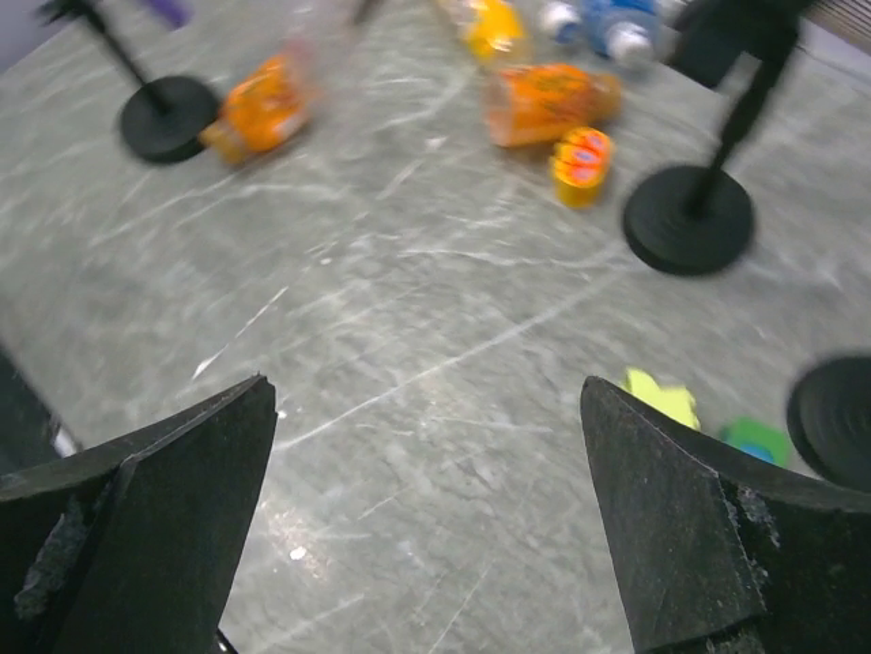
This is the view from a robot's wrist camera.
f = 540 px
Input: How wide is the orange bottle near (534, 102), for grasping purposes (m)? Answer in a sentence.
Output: The true width of the orange bottle near (534, 102) is 0.062 m.
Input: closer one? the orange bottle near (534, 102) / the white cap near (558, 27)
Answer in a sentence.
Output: Comparing how far the orange bottle near (534, 102) and the white cap near (558, 27) are from the camera, the nearer is the orange bottle.
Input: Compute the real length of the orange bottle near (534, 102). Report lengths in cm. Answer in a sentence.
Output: The true length of the orange bottle near (534, 102), not its pixel size, is 12.5 cm.
